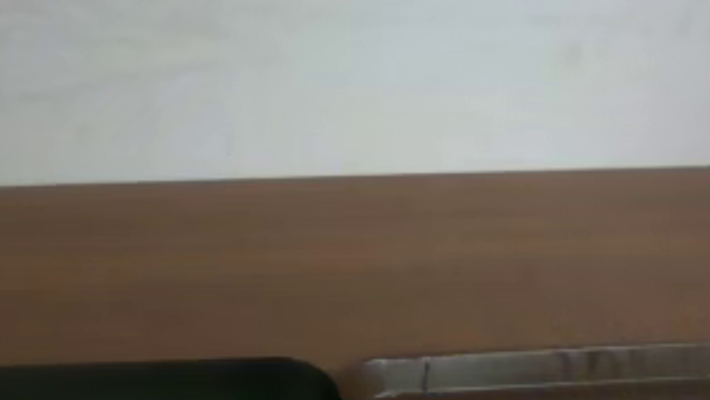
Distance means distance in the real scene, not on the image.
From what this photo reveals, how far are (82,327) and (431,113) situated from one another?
347 millimetres

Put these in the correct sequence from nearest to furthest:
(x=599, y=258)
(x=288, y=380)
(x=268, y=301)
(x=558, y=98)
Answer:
1. (x=288, y=380)
2. (x=268, y=301)
3. (x=599, y=258)
4. (x=558, y=98)

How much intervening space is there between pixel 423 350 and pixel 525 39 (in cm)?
31.5

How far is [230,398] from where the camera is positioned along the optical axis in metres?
0.355

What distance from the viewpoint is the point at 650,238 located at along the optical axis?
0.624 metres

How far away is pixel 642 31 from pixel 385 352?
1.298 feet

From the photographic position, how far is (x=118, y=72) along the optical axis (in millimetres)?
585

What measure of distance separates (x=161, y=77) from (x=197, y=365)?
30.2cm

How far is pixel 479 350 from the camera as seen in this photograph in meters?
0.460

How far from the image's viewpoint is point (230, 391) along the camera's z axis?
35.5 cm

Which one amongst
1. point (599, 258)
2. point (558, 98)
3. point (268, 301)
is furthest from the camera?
point (558, 98)

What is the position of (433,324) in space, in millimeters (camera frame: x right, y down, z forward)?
(43, 72, 480)

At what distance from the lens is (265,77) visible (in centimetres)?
62.2

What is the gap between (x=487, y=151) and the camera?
0.707 m

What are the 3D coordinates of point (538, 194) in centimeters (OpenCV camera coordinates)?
(13.9, -0.2, 68.0)

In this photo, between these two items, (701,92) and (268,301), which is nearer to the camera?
(268,301)

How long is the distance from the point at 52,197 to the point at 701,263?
450 millimetres

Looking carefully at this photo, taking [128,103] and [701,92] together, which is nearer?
[128,103]

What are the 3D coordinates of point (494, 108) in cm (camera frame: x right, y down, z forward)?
(10.7, -7.1, 69.3)

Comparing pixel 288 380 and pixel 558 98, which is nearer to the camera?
pixel 288 380

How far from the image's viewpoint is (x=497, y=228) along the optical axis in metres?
0.610

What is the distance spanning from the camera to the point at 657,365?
456 millimetres

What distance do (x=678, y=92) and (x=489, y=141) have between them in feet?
0.541
